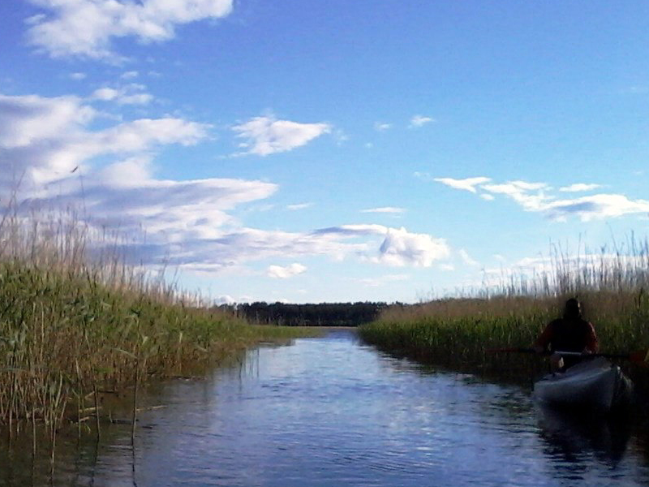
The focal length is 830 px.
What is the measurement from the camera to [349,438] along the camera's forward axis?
25.4 ft

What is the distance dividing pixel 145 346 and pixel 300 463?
5.49 meters

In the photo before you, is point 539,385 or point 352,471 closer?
point 352,471

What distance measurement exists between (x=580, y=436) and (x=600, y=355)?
5.34ft

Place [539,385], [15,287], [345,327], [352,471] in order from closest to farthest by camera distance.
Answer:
[352,471], [15,287], [539,385], [345,327]

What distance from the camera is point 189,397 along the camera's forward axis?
10.5 meters

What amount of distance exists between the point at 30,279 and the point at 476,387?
701cm

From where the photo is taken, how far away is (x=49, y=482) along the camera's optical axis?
5.58 metres

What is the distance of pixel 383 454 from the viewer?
697cm

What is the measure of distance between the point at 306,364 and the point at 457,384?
593 centimetres

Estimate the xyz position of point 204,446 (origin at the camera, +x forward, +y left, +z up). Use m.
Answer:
(7.16, 1.04, -1.76)

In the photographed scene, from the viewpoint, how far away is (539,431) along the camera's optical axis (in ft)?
26.6

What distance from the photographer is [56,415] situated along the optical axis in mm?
7488

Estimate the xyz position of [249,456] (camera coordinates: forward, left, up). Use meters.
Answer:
(6.78, 0.62, -1.75)

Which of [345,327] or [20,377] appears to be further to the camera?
[345,327]

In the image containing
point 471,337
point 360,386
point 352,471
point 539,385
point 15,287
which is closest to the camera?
point 352,471

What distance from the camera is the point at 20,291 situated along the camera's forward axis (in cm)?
730

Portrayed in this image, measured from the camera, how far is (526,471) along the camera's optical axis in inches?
245

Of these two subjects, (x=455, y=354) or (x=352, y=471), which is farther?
(x=455, y=354)

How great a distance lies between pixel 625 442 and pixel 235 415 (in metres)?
4.06

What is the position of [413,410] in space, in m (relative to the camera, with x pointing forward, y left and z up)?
(9.79, -1.05, -1.98)

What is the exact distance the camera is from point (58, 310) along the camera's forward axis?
7.74 metres

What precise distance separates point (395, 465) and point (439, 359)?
12732 mm
